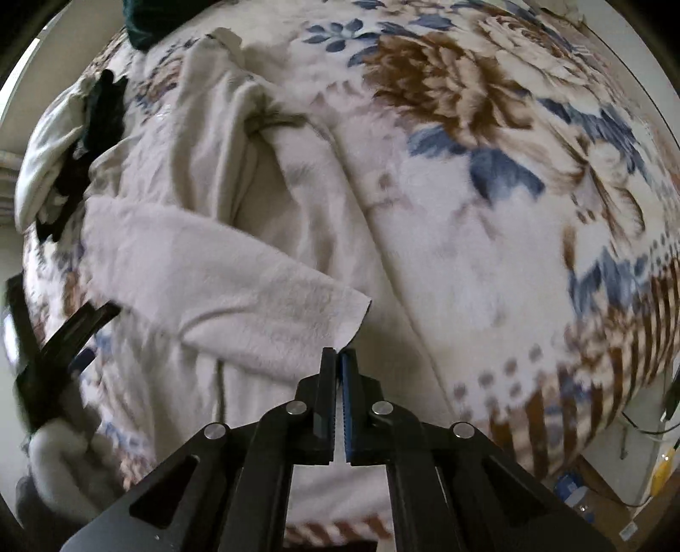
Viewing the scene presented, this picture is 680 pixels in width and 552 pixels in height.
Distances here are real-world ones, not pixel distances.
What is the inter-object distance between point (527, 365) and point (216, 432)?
19.2 cm

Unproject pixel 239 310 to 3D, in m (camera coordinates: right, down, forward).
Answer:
(-0.057, 0.013, 0.147)

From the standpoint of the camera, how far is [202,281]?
0.505ft

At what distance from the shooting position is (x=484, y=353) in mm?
159

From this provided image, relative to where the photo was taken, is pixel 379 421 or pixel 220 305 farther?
pixel 220 305

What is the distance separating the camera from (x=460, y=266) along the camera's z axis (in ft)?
0.56

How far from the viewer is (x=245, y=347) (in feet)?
0.47

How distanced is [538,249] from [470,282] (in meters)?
0.06

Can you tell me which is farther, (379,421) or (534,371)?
(534,371)

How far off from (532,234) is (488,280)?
55 millimetres

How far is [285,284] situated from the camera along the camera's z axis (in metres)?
0.14

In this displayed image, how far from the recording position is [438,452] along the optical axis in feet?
0.20

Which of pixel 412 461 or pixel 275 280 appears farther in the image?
pixel 275 280

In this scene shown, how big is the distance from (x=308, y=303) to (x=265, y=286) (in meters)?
0.03

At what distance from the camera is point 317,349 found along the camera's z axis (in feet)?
0.44

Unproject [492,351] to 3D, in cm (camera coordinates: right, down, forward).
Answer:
(10.8, 4.4, 15.7)

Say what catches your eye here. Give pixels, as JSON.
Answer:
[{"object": "cream long-sleeved garment", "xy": [238, 237]}, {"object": "floral blanket", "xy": [488, 178]}]

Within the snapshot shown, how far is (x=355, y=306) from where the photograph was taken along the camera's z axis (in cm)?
12.9
